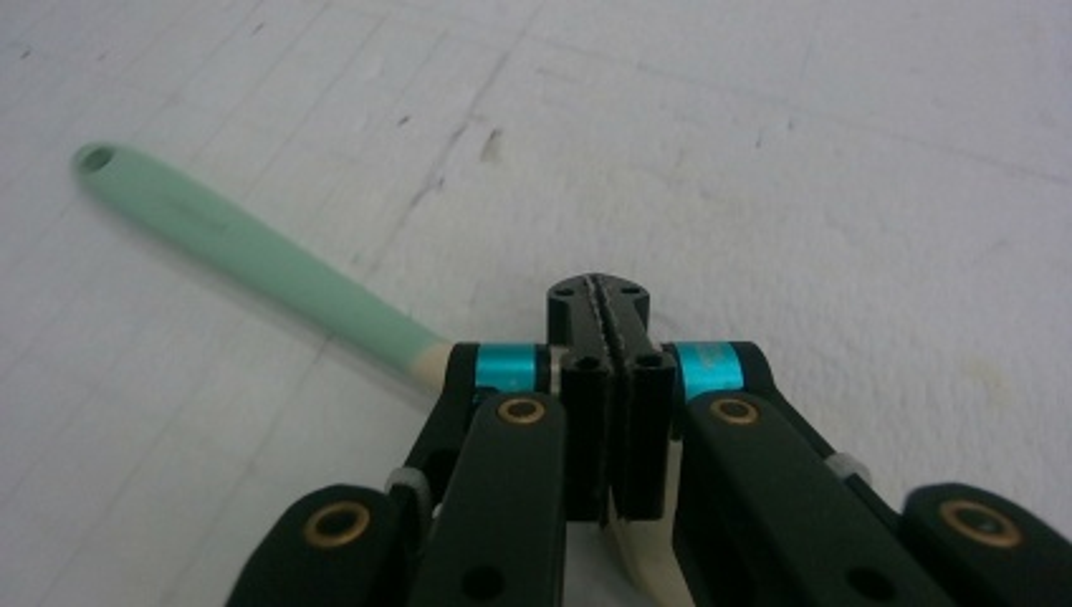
**Question:** Need depth of the handle seen at (241,249) from the camera. In inches, please. No need to be exact.
**Answer:** 5 inches

